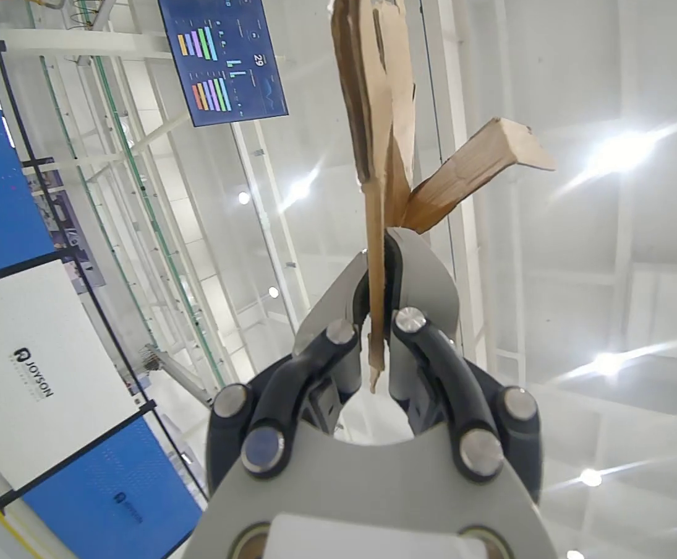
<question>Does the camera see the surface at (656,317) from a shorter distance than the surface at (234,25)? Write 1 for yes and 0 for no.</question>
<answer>1</answer>
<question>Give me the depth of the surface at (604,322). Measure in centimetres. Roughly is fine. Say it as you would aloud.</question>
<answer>Two hundred sixty-two centimetres</answer>
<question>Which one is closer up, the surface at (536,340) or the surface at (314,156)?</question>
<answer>The surface at (536,340)</answer>
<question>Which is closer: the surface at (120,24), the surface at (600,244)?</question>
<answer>The surface at (600,244)</answer>
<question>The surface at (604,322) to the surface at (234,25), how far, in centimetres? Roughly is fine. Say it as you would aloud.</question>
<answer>Four hundred sixty-five centimetres</answer>
